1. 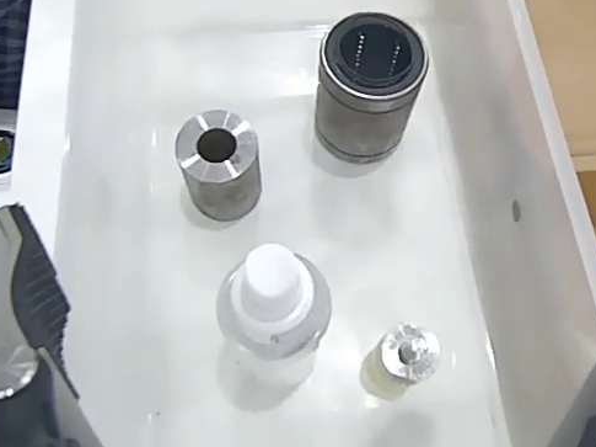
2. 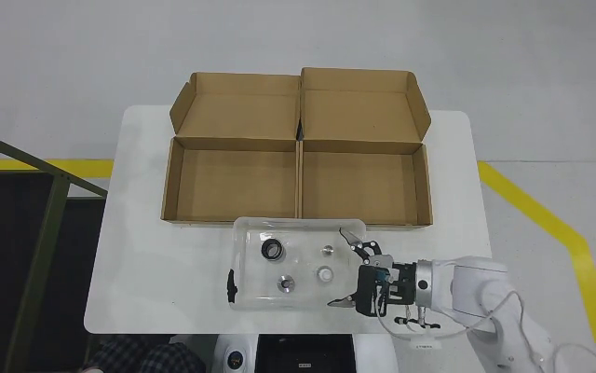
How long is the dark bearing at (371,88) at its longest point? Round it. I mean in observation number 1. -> Somewhere around 8 cm.
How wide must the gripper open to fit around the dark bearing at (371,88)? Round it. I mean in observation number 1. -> Something like 5 cm.
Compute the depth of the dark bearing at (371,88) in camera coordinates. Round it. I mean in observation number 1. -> It's about 27 cm away.
